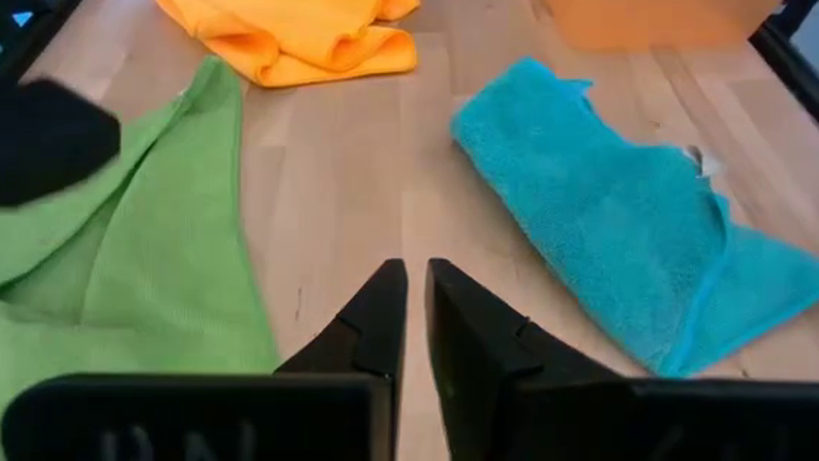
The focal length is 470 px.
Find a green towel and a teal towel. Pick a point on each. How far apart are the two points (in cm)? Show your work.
Green towel: at (94, 280), depth: about 30.1 cm
Teal towel: at (681, 279), depth: about 27.6 cm
Gap across the image: about 36.0 cm
Depth gap = 30.1 - 27.6 = 2.5 cm
Straight-line distance = sqrt(gap across the image^2 + depth gap^2) = sqrt(36.0^2 + 2.5^2) = 36.1 cm
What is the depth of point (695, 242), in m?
0.286
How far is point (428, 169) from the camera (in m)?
0.360
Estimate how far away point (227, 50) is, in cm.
45.8
